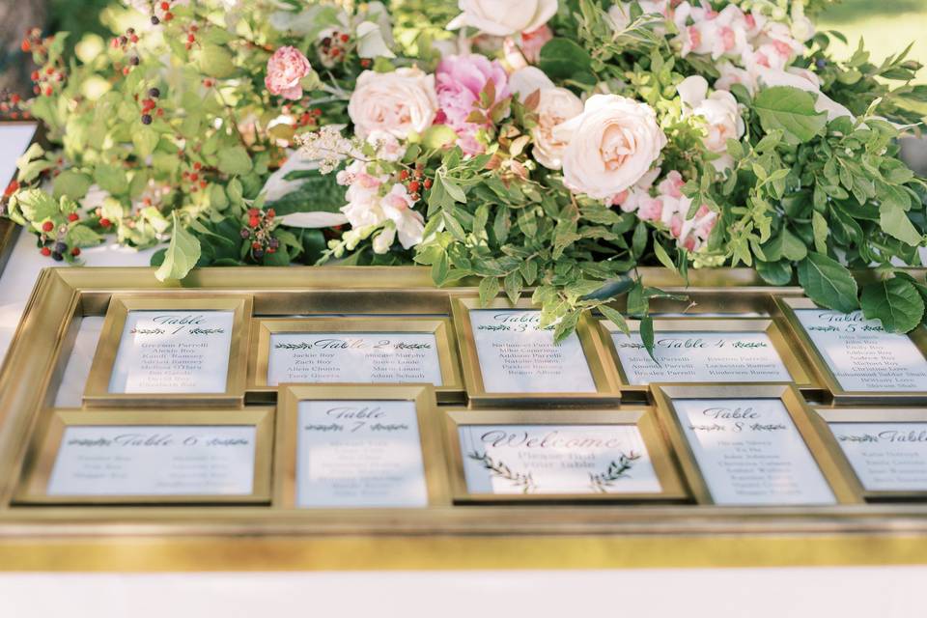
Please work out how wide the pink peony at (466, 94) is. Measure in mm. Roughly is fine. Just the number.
84
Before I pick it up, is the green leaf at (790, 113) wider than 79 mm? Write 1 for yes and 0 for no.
0
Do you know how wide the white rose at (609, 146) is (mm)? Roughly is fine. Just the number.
96
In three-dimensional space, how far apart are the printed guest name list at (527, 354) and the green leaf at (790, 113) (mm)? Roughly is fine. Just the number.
315
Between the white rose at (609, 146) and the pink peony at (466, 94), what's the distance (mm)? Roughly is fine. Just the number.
144
